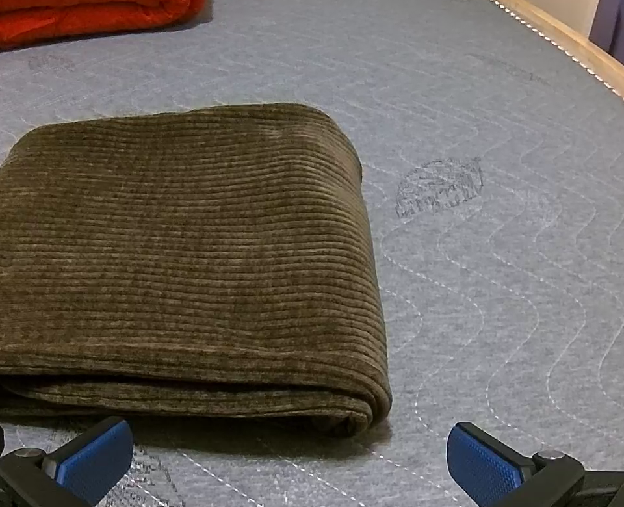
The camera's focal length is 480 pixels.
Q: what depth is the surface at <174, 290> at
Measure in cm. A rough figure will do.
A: 30 centimetres
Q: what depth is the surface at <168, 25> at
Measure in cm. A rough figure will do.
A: 90 centimetres
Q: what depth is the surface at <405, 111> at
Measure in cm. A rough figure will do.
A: 65 centimetres
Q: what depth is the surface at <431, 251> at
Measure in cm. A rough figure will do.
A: 44 centimetres
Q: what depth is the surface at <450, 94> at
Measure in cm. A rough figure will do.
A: 71 centimetres
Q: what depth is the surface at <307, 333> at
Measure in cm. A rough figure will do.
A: 28 centimetres
